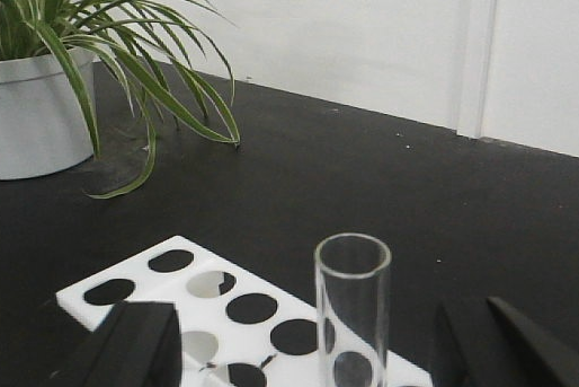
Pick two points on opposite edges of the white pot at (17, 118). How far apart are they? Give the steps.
True span ≈ 12.6 cm
Opposite edges: (12, 59), (23, 177)
Span in pixels = √((23 − 12)² + (177 − 59)²) = 119 px
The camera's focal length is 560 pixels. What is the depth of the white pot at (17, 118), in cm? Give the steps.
Depth = focal length × true span / span in pixels = 560 × 12.6 / 119 = 59.3 cm
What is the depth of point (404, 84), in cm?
72.7
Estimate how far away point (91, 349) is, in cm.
9.7
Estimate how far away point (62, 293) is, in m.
0.263
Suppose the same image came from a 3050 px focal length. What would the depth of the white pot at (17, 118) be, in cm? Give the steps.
Depth = focal length × true span / span in pixels = 3050 × 12.6 / 119 = 322.9 cm
